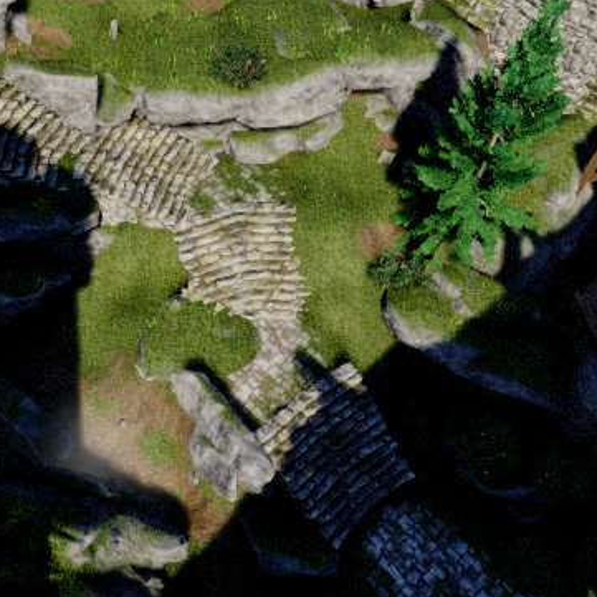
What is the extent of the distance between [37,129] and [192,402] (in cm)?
1023

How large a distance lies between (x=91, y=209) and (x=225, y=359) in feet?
21.6

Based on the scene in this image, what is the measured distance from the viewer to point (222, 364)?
16632mm

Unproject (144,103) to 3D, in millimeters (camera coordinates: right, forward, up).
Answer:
(-5478, 18104, 6793)

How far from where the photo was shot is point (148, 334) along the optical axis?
16638 millimetres

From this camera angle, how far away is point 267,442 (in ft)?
50.4

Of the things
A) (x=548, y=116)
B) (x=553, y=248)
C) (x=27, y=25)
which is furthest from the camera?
(x=553, y=248)

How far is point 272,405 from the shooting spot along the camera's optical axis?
1616 cm

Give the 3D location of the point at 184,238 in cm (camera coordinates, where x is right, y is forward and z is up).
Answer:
(-399, 1768, 200)

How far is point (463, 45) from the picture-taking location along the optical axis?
19047 mm

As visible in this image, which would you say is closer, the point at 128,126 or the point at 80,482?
the point at 80,482

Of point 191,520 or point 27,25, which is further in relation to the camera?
point 27,25

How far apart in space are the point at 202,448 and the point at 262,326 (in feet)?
15.1

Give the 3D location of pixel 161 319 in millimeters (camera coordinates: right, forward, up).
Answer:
(-4615, 16953, -729)

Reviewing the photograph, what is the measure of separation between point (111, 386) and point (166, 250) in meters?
4.95

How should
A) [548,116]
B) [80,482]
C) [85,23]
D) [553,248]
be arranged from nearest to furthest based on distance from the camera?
[80,482] < [548,116] < [85,23] < [553,248]

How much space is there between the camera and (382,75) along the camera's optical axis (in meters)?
18.9

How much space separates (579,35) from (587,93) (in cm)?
203

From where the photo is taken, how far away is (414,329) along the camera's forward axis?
701 inches

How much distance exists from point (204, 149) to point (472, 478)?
14.4 metres

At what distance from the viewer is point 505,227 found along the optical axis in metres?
19.7

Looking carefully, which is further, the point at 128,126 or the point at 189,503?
the point at 128,126

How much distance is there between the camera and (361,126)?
1998 cm
